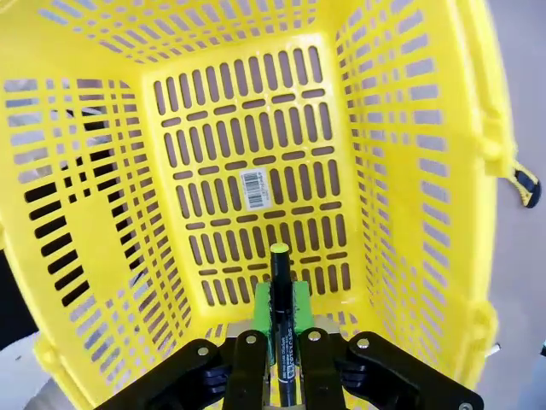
Estimate how far from the lens point (272, 202) is. No need to be exact. Answer: 30 centimeters
Identify whichever of point (194, 95) and point (72, 286) lies farther from the camera. Answer: Point (194, 95)
Camera distance of point (485, 320)? No need to be exact. Answer: 11 centimeters
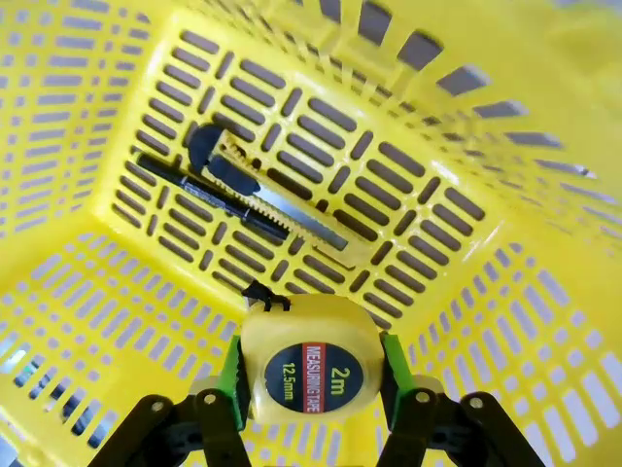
Estimate how far from the lens point (455, 49) is. No need to be exact. Answer: 6 centimeters
Identify whichever of point (150, 131) and point (512, 347) lies farther from the camera. Answer: Point (150, 131)
Camera distance of point (157, 53)? No need to be exact. Answer: 21 centimeters
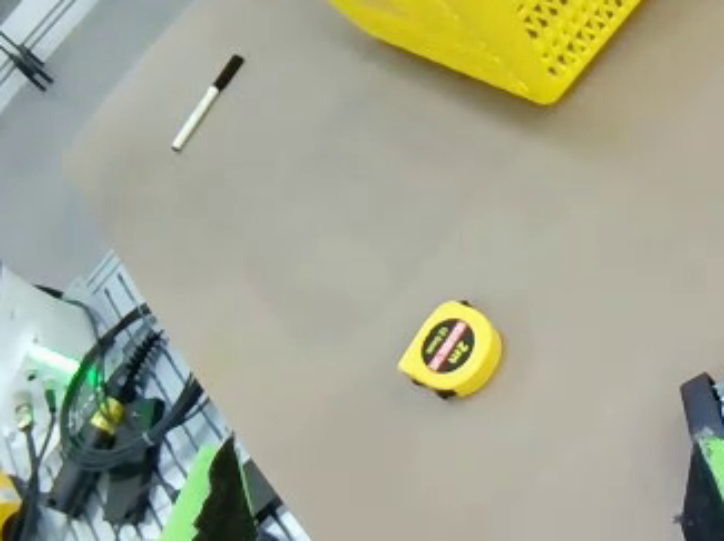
Estimate how far from the lens point (431, 197) is. No need to be exact. Answer: 63 centimeters
Identify whichever of point (3, 315) and point (586, 299) lies farther from the camera. Answer: Point (3, 315)
Camera distance of point (27, 372)? No need to be exact. Answer: 99 centimeters
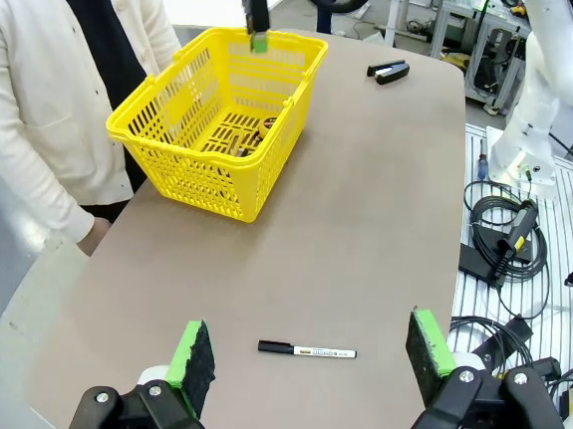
Estimate how far from the lens point (246, 322) is. No need to be exact. Answer: 51 centimeters
Identify whichever of point (514, 133) and point (251, 348) lies farther from the camera. Answer: Point (514, 133)
Camera distance of point (422, 188)? No need to be exact. Answer: 65 centimeters
